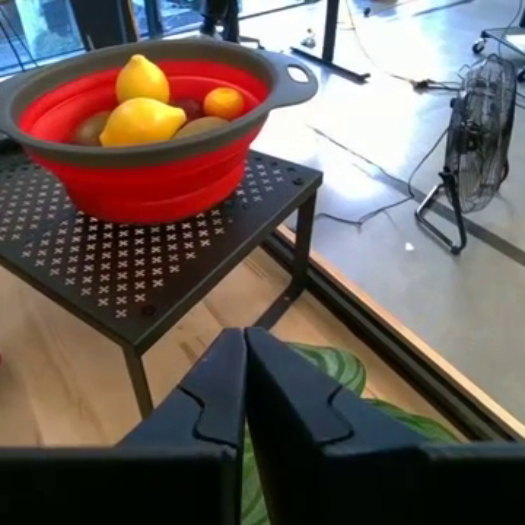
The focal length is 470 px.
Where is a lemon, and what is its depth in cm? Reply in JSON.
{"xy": [145, 121], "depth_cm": 33.1}
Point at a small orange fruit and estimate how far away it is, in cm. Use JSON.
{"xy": [222, 104], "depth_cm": 36.1}
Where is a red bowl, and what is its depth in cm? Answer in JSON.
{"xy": [155, 183], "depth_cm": 28.7}
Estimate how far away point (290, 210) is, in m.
0.361
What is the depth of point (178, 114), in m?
0.343
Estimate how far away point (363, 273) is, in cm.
168.8
